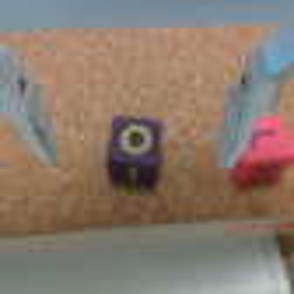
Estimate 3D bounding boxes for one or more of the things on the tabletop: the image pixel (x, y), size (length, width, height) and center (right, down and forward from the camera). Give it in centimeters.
- purple cube: [134, 145], [3.7, 3.4, 3.5], [-0.8, 0.5, 25.8] cm

